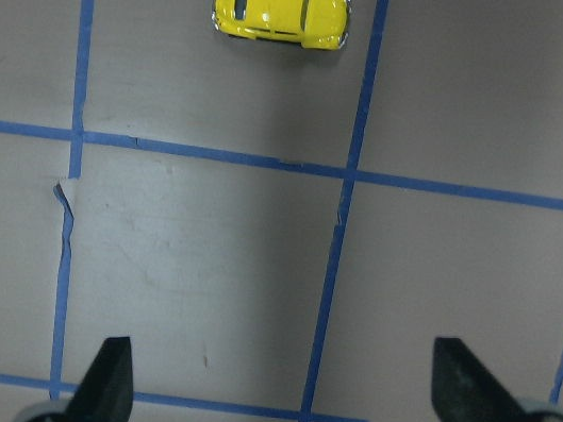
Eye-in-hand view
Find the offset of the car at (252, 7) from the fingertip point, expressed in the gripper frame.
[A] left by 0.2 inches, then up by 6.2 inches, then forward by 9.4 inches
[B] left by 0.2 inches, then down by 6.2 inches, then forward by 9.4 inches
[A] left by 0.2 inches, then up by 6.2 inches, then forward by 9.4 inches
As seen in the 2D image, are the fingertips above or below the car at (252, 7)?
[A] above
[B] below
[B] below
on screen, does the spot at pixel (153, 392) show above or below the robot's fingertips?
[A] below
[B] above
[A] below
